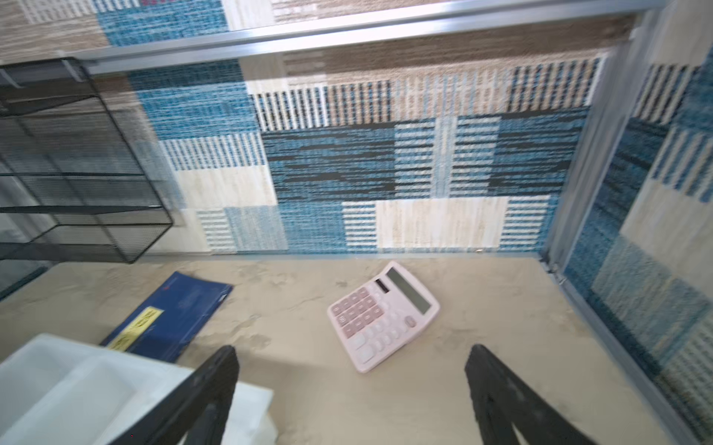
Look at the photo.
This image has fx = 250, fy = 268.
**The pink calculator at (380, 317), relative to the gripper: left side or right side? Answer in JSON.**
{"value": "right"}

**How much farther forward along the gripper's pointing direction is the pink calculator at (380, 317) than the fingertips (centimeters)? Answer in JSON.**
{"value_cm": 21}

